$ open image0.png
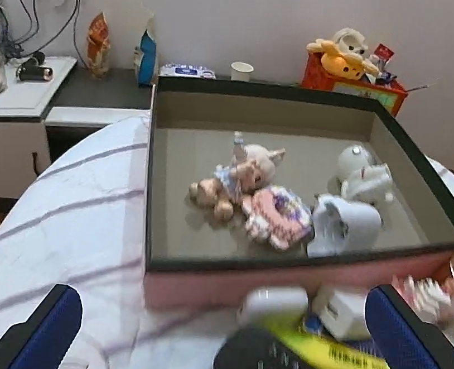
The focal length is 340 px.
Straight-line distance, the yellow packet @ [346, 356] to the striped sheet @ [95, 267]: 18.9 centimeters.
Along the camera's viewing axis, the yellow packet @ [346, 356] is 19.9 centimeters out.
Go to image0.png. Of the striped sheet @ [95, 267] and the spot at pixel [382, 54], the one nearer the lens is the striped sheet @ [95, 267].
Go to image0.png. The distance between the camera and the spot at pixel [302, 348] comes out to 20.6 centimeters.
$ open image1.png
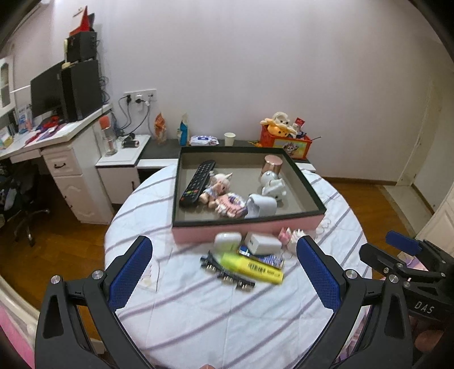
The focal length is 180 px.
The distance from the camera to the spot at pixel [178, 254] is 26.7 centimeters.
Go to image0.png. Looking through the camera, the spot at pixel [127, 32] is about 107.7 centimeters away.
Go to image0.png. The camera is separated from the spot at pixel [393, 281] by 24.4 centimeters.
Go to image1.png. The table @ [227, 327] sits 18.3 centimeters from the camera.
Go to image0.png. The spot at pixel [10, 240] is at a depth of 23.8 centimeters.
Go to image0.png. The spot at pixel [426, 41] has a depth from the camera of 115.7 centimeters.
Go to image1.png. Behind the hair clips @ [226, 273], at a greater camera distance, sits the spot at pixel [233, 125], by 99.4 centimeters.
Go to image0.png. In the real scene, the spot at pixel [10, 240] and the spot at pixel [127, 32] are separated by 102.8 centimeters, point to point.
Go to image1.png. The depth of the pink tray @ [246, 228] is 28.0 centimeters.
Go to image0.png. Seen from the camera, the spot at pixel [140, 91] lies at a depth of 103.7 centimeters.
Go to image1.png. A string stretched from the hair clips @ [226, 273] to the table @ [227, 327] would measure 8.4 centimeters.
